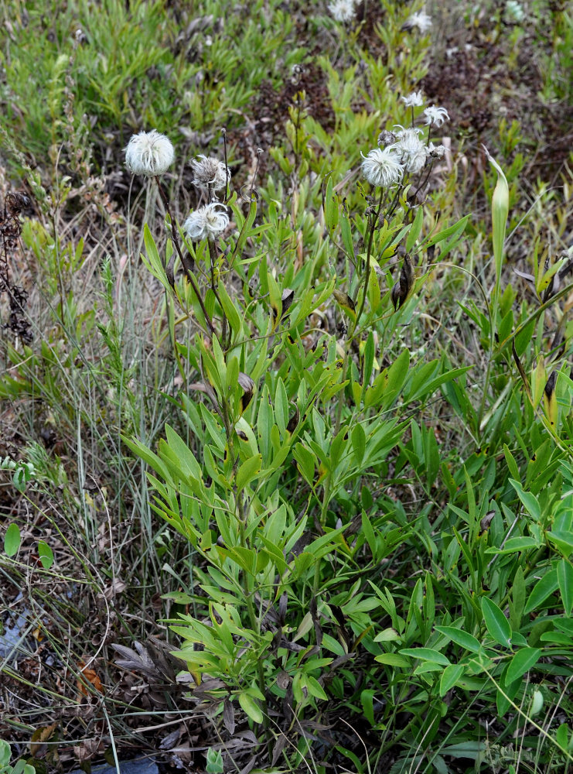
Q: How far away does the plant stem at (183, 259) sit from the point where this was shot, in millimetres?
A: The distance from the camera to the plant stem at (183, 259) comes out to 792 millimetres.
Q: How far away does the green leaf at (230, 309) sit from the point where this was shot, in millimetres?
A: The distance from the camera to the green leaf at (230, 309) comes out to 786 millimetres.
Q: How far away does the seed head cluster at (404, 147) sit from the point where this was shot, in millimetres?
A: The distance from the camera to the seed head cluster at (404, 147) comes out to 874 millimetres.
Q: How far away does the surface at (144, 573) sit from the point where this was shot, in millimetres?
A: The distance from the camera to the surface at (144, 573) comes out to 1033 millimetres.
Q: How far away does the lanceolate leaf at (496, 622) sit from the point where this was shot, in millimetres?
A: The distance from the camera to the lanceolate leaf at (496, 622) comes out to 756 millimetres.
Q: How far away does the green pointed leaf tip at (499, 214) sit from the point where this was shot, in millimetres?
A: The distance from the camera to the green pointed leaf tip at (499, 214) comes out to 804 millimetres.
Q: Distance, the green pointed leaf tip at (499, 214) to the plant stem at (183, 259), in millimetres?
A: The green pointed leaf tip at (499, 214) and the plant stem at (183, 259) are 247 millimetres apart.
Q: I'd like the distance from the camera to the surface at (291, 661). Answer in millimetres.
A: From the lens, the surface at (291, 661) is about 871 millimetres away.
